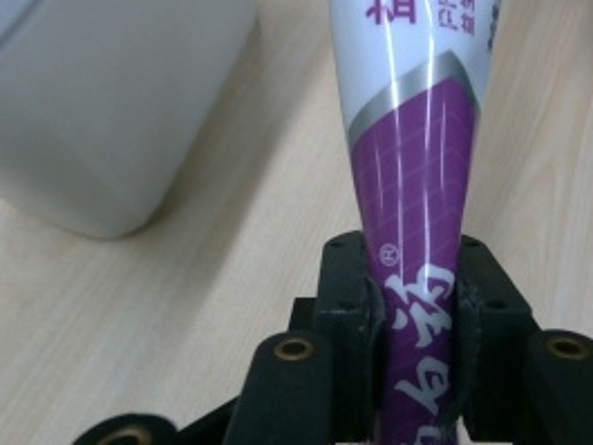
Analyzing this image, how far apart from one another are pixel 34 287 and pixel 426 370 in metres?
0.185

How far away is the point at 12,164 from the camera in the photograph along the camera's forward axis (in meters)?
0.152

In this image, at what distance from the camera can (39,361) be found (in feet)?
0.659

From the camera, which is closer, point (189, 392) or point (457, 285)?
point (457, 285)

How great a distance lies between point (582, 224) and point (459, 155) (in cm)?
16.2

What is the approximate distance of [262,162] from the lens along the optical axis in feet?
0.736

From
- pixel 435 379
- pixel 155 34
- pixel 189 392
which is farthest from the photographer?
pixel 189 392

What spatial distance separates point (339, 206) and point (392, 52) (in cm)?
13.7

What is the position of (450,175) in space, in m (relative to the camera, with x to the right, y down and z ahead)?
(0.026, -0.008, 0.078)

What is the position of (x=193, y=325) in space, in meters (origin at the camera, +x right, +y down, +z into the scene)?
(-0.041, 0.042, 0.201)

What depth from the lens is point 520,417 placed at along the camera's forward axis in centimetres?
6.9

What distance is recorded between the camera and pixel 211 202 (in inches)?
8.62

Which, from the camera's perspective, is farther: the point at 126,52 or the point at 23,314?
the point at 23,314

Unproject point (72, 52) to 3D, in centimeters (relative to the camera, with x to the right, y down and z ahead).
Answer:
(-5.7, -4.4, 13.5)

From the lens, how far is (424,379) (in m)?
0.075

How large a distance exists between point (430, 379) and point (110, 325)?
16.0 centimetres

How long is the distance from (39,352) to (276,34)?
7.02 inches

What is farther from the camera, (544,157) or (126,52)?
(544,157)

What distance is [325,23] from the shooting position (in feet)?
0.823

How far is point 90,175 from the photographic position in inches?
6.63

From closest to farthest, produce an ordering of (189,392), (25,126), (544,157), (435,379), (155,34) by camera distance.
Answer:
(435,379) < (25,126) < (155,34) < (189,392) < (544,157)

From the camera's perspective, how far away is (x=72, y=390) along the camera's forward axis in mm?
196

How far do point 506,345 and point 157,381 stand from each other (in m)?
0.158
